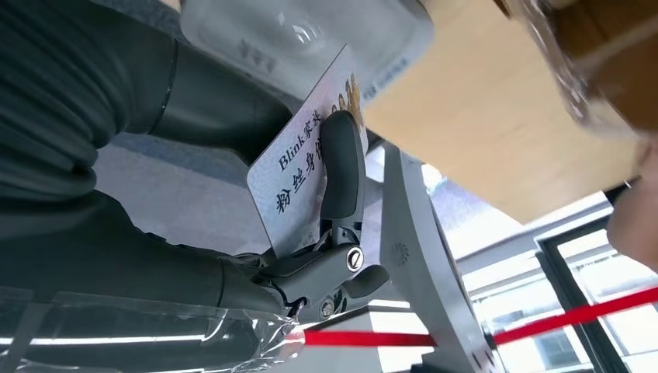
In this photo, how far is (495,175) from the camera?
0.407 meters

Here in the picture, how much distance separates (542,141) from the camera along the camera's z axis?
364mm

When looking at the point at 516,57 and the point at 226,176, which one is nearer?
the point at 516,57

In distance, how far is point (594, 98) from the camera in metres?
0.114

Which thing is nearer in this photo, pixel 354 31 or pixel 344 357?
pixel 354 31

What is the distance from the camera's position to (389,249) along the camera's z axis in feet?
4.402

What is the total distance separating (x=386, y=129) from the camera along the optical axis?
0.981 ft

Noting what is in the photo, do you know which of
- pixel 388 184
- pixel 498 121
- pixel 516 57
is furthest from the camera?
pixel 388 184

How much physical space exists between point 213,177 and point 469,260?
2784 millimetres

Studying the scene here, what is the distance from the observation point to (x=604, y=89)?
0.113m

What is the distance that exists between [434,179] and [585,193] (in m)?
1.410

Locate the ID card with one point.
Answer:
(299, 182)

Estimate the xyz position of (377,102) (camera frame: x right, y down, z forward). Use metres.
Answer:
(0.040, -0.071, 0.268)

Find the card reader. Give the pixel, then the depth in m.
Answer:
[310,39], 0.178 m

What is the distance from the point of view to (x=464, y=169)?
38.2cm

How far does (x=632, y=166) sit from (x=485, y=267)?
311.9cm

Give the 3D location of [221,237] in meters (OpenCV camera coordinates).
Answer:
(-0.643, 0.280, 2.013)

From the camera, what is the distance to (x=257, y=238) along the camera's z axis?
211.8 centimetres

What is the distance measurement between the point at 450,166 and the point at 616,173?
288 millimetres
